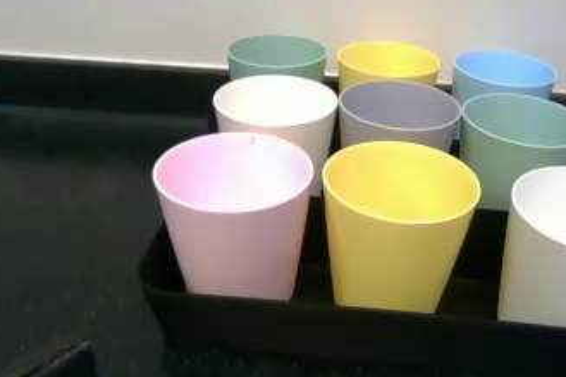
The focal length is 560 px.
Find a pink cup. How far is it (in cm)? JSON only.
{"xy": [233, 176], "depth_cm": 29.4}
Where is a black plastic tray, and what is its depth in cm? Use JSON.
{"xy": [458, 339], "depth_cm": 26.7}
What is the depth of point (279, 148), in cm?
28.8
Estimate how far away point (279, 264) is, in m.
0.271
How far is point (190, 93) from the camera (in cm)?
50.5
